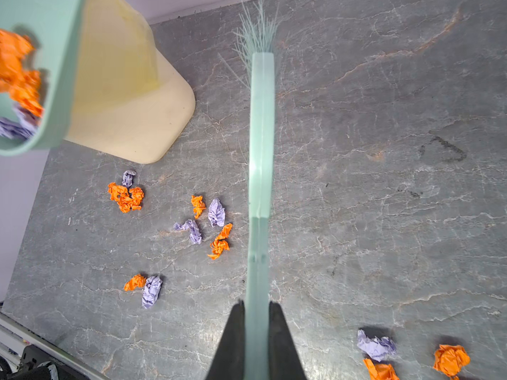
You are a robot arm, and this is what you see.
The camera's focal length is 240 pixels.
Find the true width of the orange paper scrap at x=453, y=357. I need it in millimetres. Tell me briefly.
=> Roughly 34 millimeters.
